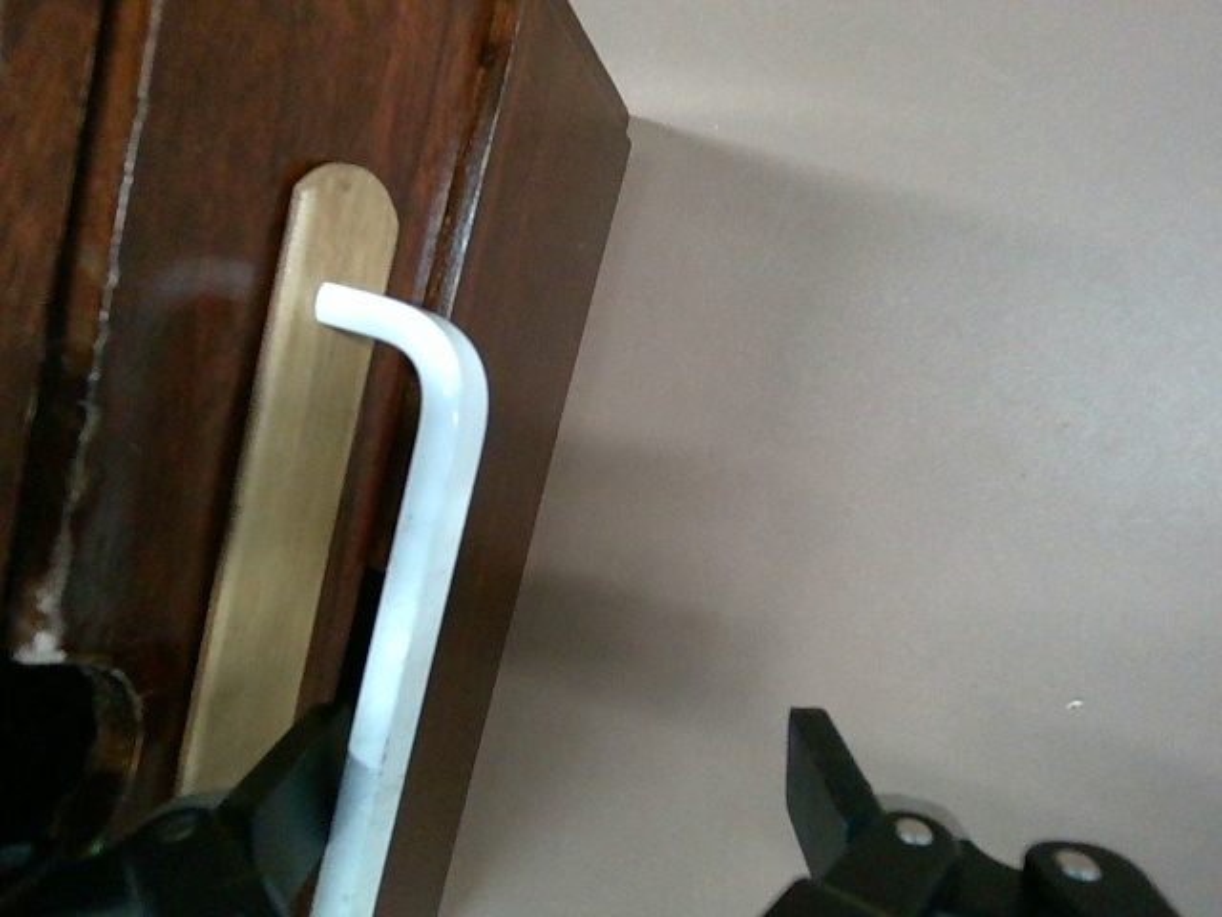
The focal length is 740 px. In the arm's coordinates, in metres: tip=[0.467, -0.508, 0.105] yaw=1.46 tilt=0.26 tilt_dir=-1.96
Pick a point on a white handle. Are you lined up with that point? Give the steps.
White handle: at (424, 553)
Spot straight below the gripper: (665, 626)
Offset right in the image: about -0.012 m
Offset up in the image: about 0.048 m
Image right, in the arm's axes = (cos(yaw), sin(yaw)) = (cos(1.46), sin(1.46)) = (0.111, 0.994)
Image up, in the arm's axes = (-sin(yaw), cos(yaw)) = (-0.994, 0.111)
Move = offset right * image right + offset up * image up = -0.012 * (0.111, 0.994) + 0.048 * (-0.994, 0.111) = (-0.049, -0.007) m
Target = tip + move = (0.467, -0.508) + (-0.049, -0.007) = (0.418, -0.515) m
Distance to move = sqrt((-0.049)^2 + (-0.007)^2) = 0.049 m
Lined up (within 0.02 m)? 0.049 >= 0.02, so no
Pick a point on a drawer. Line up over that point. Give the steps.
Drawer: at (224, 476)
Spot straight below the gripper: (665, 626)
Offset right in the image: about -0.042 m
Offset up in the image: about 0.062 m
Image right, in the arm's axes = (cos(yaw), sin(yaw)) = (cos(1.46), sin(1.46)) = (0.111, 0.994)
Image up, in the arm's axes = (-sin(yaw), cos(yaw)) = (-0.994, 0.111)
Move = offset right * image right + offset up * image up = -0.042 * (0.111, 0.994) + 0.062 * (-0.994, 0.111) = (-0.066, -0.035) m
Target = tip + move = (0.467, -0.508) + (-0.066, -0.035) = (0.401, -0.543) m
Distance to move = sqrt((-0.066)^2 + (-0.035)^2) = 0.075 m
Already lined up (within 0.02 m)? 0.075 >= 0.02, so no
